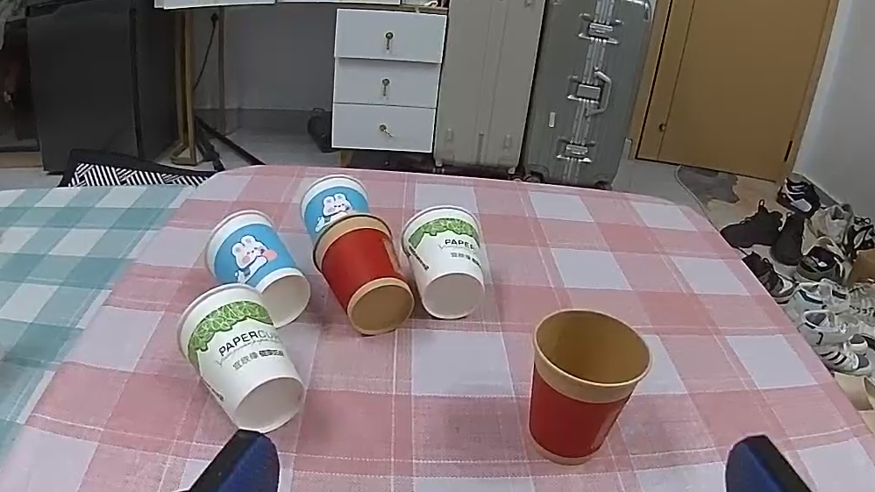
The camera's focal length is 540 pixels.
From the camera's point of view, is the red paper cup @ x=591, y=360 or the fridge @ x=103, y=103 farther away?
It's the fridge.
